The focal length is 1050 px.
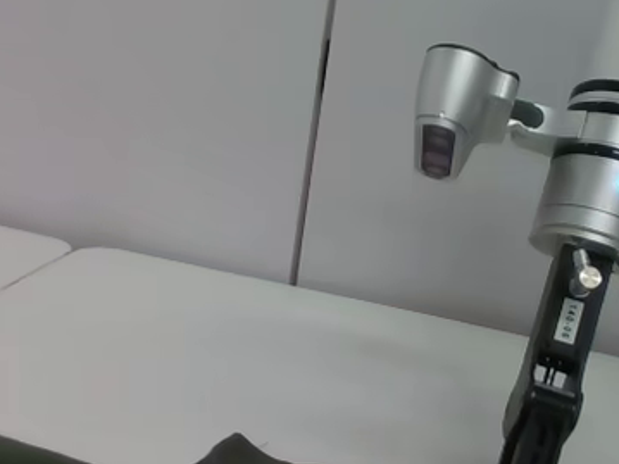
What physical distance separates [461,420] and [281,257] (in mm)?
256

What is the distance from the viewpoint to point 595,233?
0.48 meters

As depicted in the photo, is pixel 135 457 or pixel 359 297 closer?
pixel 135 457

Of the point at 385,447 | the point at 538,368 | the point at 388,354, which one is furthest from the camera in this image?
the point at 388,354

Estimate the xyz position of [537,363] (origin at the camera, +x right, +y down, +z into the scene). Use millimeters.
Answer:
(104, 60, 480)

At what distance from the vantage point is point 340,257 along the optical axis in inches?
33.37

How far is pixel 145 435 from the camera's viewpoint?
581 mm

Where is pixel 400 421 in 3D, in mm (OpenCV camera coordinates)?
(56, 116, 639)

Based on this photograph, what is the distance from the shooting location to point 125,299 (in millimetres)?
776

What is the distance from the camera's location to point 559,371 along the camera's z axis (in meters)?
0.48

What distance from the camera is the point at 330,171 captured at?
2.726 ft

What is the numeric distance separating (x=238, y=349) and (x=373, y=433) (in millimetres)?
134

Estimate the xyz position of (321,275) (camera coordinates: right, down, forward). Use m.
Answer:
(0.010, 0.035, 0.855)

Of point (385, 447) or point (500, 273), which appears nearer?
point (385, 447)

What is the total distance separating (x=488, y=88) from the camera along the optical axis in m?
0.52

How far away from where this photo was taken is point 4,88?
0.88 m

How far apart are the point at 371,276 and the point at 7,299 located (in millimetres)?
280

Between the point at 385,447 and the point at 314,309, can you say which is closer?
the point at 385,447

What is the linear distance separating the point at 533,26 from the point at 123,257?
37.4 cm

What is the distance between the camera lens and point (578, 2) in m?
0.76

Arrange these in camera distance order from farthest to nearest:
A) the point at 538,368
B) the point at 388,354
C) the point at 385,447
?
1. the point at 388,354
2. the point at 385,447
3. the point at 538,368

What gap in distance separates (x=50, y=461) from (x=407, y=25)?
1.412 ft

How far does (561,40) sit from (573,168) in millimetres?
293
